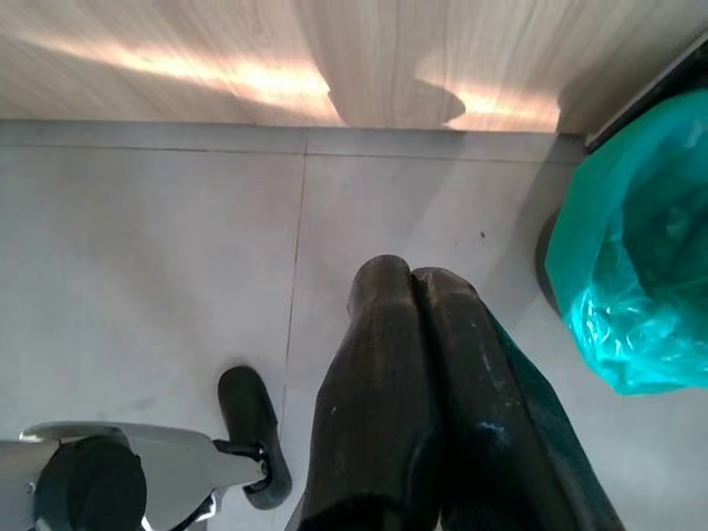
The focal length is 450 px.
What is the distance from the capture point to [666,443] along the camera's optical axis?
1.904ft

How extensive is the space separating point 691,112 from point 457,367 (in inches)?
16.76

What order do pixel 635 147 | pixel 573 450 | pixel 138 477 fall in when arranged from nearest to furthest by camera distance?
pixel 573 450, pixel 138 477, pixel 635 147

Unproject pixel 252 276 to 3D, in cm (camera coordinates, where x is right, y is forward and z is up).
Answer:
(-15.0, 66.3, -3.1)

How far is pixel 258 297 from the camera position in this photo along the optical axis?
659 mm

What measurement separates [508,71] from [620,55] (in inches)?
4.04

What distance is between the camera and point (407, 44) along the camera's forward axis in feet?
1.439

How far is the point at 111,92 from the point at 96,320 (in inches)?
13.17

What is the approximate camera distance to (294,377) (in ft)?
2.097

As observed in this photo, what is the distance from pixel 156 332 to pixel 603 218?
603mm

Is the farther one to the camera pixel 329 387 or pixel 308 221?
pixel 308 221

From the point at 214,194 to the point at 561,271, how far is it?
0.499 meters

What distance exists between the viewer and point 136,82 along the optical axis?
56.3cm

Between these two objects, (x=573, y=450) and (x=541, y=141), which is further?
(x=541, y=141)

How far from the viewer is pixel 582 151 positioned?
0.632 m

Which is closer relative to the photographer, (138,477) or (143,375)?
(138,477)

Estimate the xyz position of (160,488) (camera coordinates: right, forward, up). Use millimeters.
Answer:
(-155, 357, -189)

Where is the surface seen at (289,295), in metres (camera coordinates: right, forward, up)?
(-0.094, 0.654, -0.060)

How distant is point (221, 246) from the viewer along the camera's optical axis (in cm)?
67.4

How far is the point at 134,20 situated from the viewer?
43.8 centimetres

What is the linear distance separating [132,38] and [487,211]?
0.487 meters

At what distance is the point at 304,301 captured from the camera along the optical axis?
2.137 feet

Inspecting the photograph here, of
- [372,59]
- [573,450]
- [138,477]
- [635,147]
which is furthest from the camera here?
[372,59]
